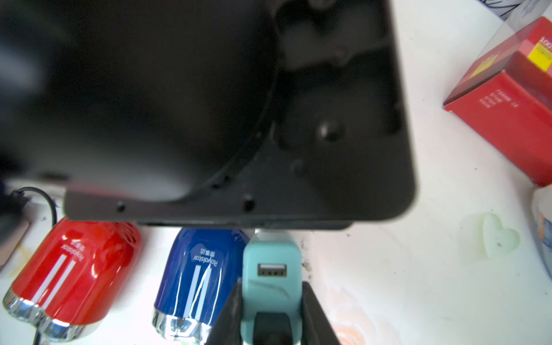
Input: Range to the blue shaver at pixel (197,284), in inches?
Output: 4.7 in.
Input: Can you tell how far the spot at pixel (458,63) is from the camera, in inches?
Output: 7.2 in.
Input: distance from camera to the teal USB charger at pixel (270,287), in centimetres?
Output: 8.1 cm.
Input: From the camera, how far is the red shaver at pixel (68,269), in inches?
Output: 4.6 in.
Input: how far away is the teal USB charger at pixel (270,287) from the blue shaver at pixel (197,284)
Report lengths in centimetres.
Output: 6.1 cm.
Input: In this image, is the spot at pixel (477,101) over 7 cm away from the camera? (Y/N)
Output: Y.
